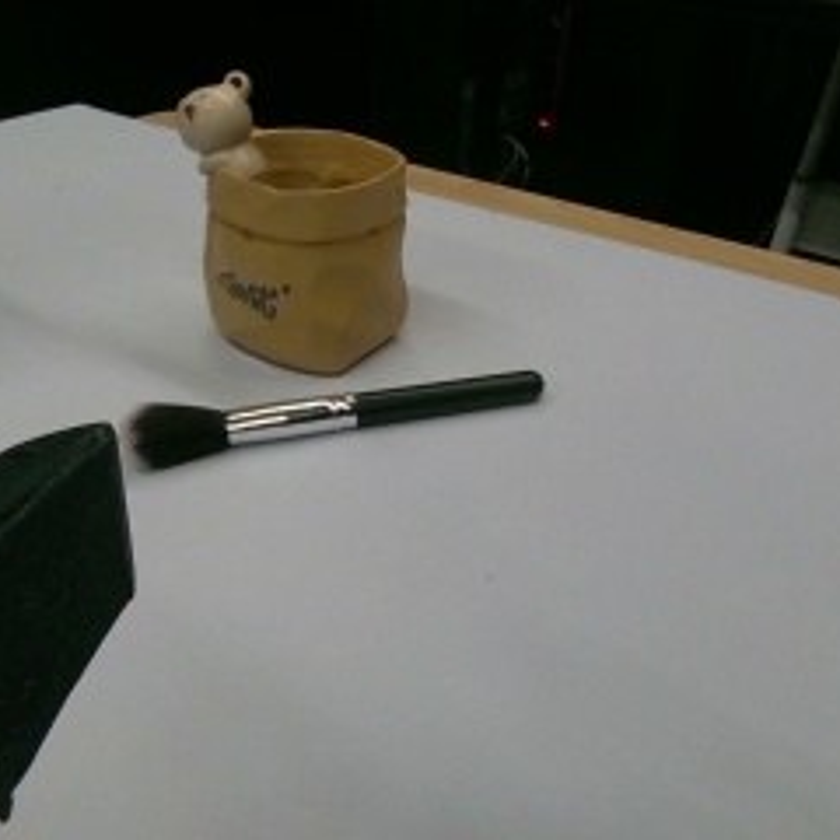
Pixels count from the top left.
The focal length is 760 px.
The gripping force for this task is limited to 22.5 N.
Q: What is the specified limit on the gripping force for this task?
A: 22.5 N
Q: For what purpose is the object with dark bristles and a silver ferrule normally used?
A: Applying makeup
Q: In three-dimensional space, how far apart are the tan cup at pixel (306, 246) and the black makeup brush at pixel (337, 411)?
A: About 6.0 centimeters
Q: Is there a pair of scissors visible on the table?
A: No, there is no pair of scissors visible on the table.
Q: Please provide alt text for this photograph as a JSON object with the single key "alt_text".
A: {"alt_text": "A black-handled brush lies on a pale tabletop in front of a tan container decorated with a small bear figure."}
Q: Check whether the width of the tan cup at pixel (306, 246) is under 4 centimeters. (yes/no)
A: No
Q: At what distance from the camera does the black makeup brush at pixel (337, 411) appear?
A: About 27.0 centimeters
